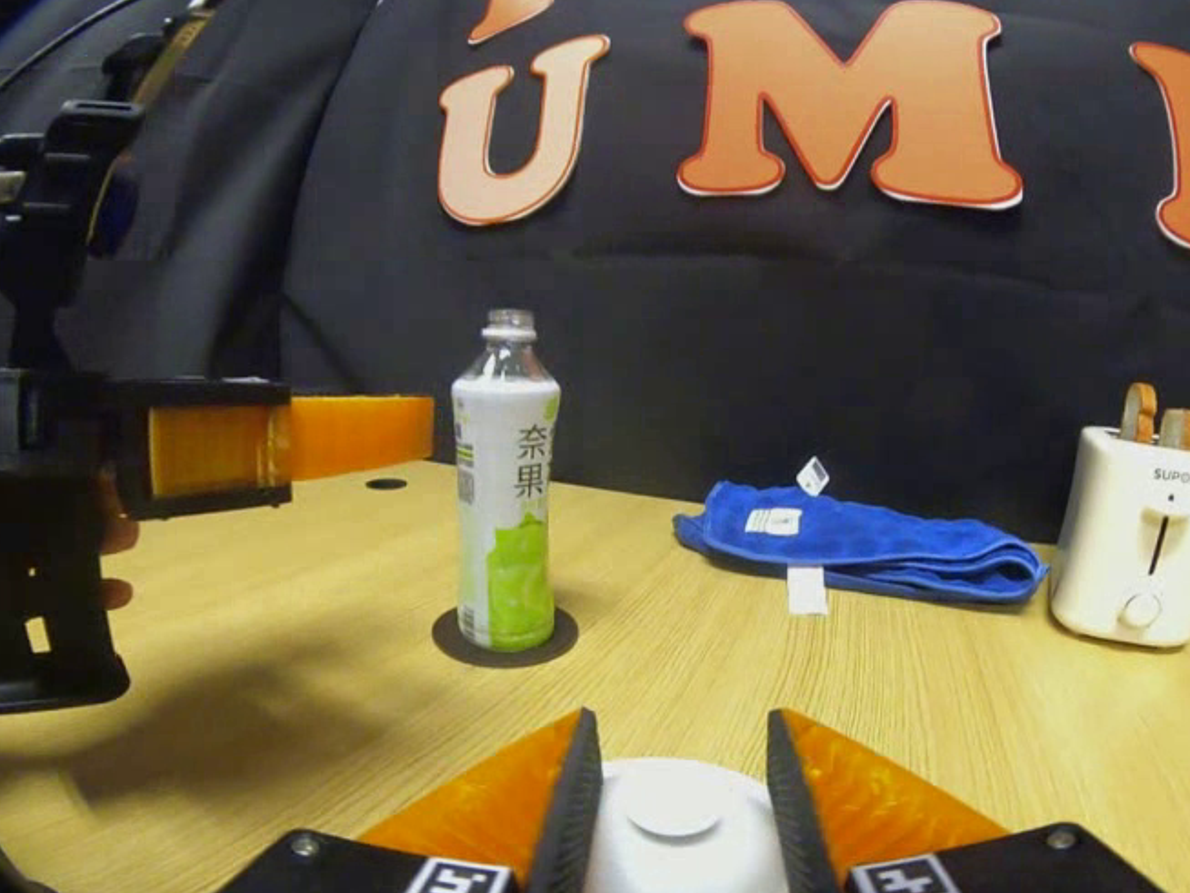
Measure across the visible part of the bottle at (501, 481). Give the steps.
Physical size: about 4.9 cm
Endpoints: (458, 481), (549, 481)
Apparent size = 549 - 458 = 91 px
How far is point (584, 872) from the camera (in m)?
0.088
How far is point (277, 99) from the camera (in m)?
0.679
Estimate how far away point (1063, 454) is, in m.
0.466
